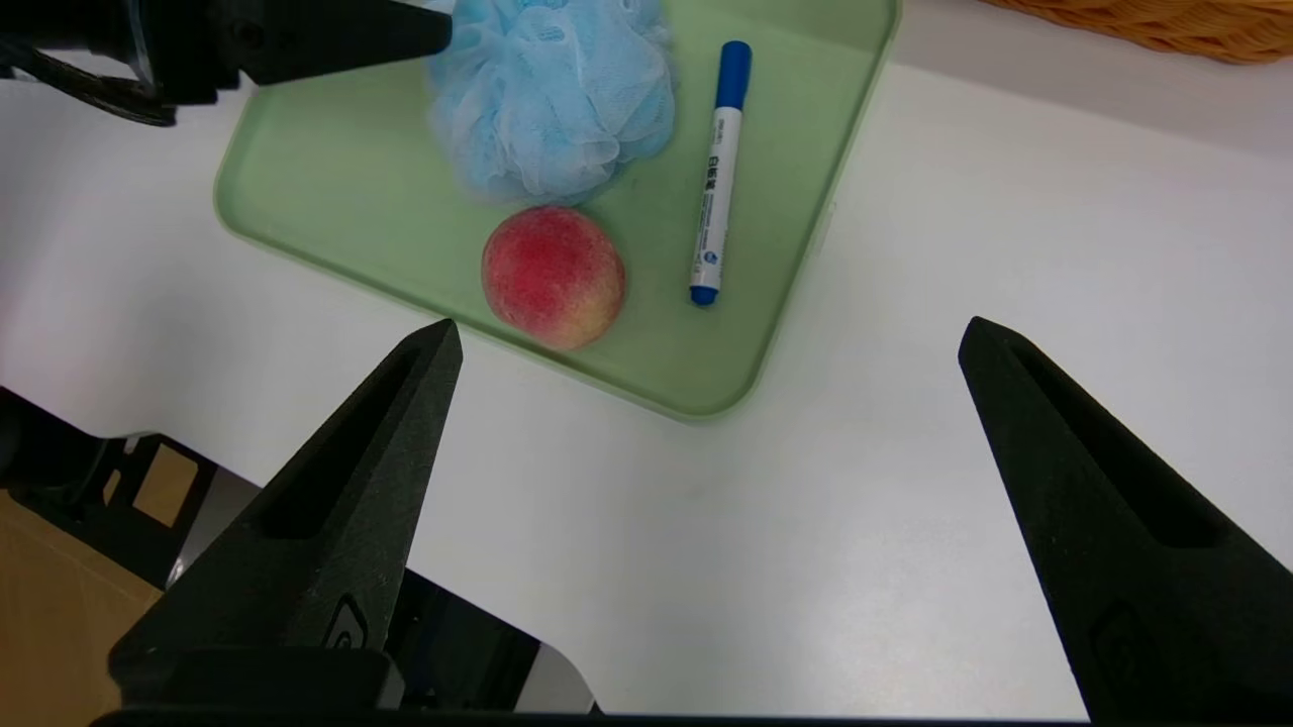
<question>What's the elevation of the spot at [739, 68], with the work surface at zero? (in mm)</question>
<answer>17</answer>
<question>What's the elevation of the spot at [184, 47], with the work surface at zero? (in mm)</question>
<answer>216</answer>
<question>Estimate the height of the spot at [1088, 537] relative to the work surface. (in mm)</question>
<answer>267</answer>
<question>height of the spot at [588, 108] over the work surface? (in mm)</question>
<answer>89</answer>
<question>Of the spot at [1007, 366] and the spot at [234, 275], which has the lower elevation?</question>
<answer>spot at [234, 275]</answer>
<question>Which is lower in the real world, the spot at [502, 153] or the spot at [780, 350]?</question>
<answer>spot at [780, 350]</answer>
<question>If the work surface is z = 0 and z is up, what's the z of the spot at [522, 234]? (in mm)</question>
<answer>71</answer>
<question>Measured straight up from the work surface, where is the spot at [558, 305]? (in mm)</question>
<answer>62</answer>
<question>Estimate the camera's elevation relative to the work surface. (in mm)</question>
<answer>355</answer>
